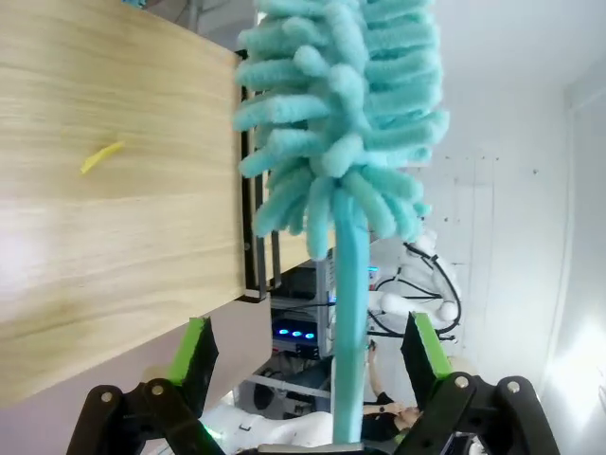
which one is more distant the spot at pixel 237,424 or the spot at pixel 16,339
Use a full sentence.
Checking the spot at pixel 237,424 against the spot at pixel 16,339, the farther from the camera turns out to be the spot at pixel 237,424.
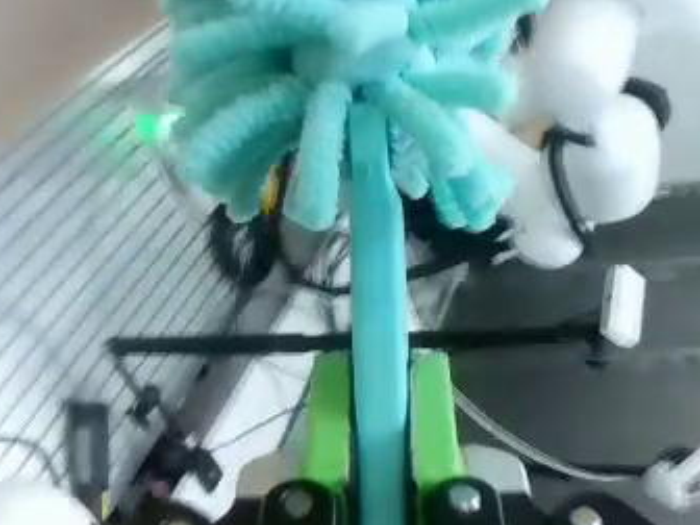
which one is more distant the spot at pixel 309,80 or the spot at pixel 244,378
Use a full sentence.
Checking the spot at pixel 309,80 against the spot at pixel 244,378, the farther from the camera turns out to be the spot at pixel 244,378.
